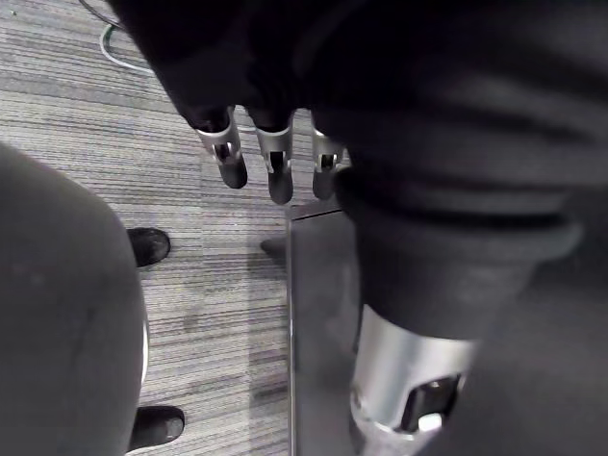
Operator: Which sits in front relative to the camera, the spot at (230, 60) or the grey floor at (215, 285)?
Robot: spot at (230, 60)
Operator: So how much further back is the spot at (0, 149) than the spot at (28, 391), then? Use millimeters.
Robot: 25
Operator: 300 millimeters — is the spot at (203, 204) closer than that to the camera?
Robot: no
